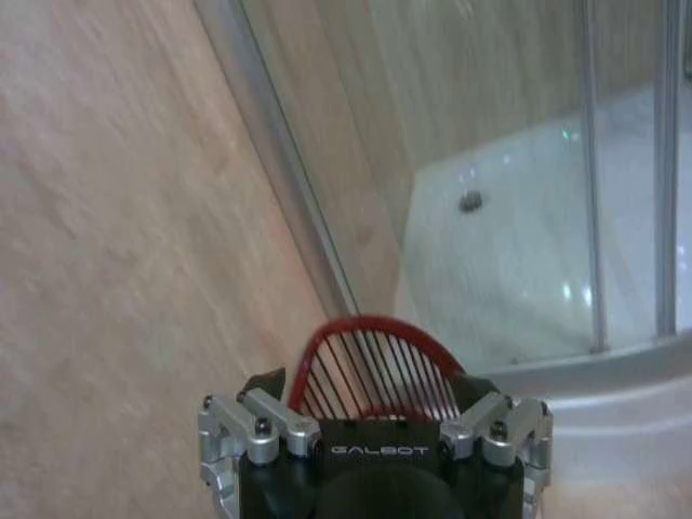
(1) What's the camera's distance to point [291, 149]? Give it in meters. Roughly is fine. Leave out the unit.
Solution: 0.40
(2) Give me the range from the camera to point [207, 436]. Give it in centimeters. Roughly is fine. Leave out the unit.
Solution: 15
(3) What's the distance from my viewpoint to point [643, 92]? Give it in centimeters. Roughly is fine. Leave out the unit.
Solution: 32
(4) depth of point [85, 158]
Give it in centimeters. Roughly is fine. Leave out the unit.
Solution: 24
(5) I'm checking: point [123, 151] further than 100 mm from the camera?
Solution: yes
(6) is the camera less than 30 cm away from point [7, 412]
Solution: yes
